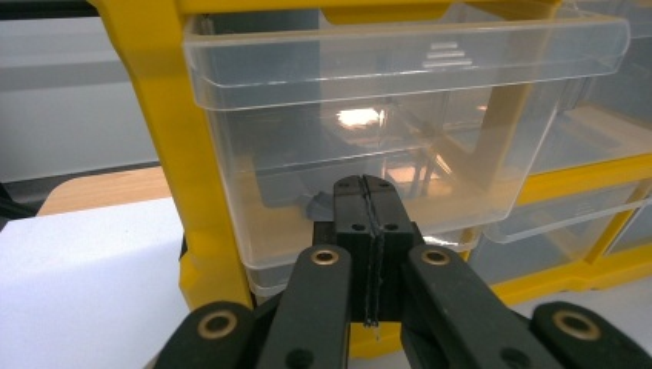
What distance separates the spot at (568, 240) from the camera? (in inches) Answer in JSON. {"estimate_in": 8.9}
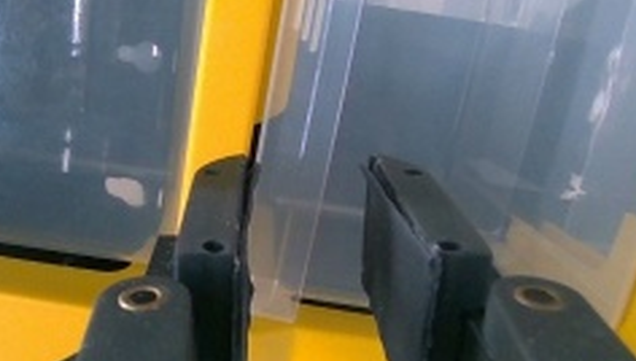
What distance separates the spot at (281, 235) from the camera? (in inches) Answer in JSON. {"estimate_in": 3.9}
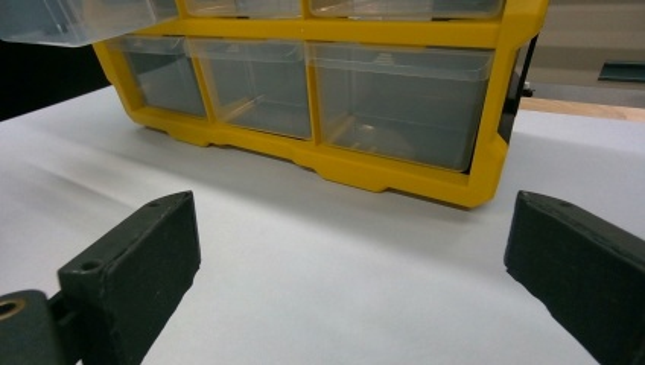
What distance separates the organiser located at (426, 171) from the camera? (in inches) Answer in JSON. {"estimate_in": 9.0}
